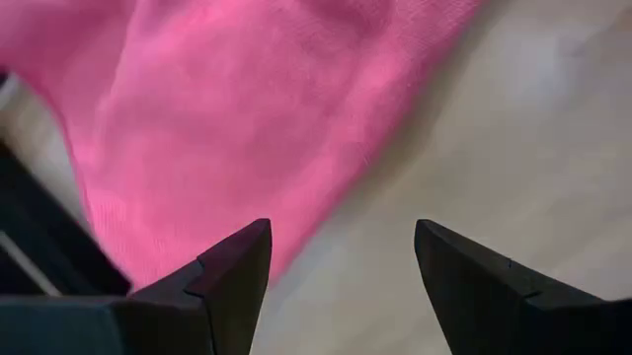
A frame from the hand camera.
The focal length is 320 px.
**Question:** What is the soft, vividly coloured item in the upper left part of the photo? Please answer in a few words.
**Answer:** A pink cloth.

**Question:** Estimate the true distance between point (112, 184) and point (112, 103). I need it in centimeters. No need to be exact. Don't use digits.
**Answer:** Four centimetres

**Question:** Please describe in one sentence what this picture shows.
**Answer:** A piece of bright pink fabric lies on a pale surface, with the two dark jaws of a gripper visible at the bottom of the view.

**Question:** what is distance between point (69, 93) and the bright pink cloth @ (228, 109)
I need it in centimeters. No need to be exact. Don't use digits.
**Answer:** Ten centimetres

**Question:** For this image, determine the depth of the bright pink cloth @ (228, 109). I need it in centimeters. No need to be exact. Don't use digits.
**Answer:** Fifteen centimetres

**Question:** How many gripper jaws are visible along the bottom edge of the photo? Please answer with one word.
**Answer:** Two

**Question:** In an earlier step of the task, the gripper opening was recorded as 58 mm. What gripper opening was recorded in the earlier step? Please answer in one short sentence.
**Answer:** The recorded gripper opening was 58 mm.

